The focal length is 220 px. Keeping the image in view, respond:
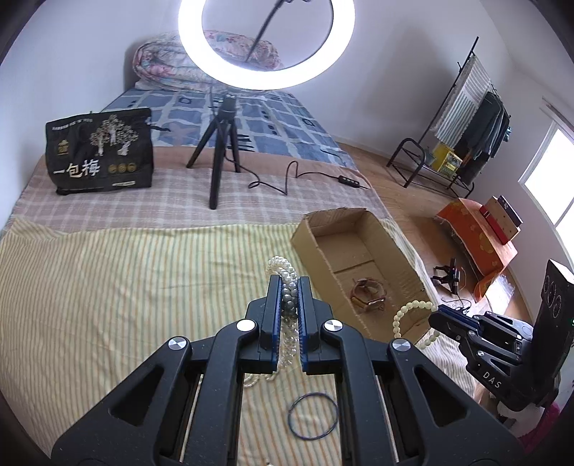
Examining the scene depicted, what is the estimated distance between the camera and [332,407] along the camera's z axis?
0.700 ft

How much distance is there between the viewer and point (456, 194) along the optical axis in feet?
8.09

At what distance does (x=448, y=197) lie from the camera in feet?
7.20

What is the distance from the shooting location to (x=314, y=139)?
2.779 feet

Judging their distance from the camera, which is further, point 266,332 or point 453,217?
point 453,217

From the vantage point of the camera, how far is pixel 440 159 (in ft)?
5.70

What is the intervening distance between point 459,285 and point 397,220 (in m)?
0.62

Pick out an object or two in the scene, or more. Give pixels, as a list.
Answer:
- thin dark ring [313,416]
- thick white pearl strand [285,271]

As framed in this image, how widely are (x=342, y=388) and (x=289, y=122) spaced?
3.237 feet

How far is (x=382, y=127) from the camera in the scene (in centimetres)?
182.8

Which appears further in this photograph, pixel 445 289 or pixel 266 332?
pixel 445 289

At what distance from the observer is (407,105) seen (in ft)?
5.46

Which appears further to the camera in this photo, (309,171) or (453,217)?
(453,217)

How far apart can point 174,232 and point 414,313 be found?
0.44m

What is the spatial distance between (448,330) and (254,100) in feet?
3.78

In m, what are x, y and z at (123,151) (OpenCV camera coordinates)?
(-0.290, -0.132, 0.293)

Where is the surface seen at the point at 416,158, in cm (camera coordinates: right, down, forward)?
(114.5, -60.4, 166.9)

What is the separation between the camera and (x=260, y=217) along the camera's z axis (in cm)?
40.8
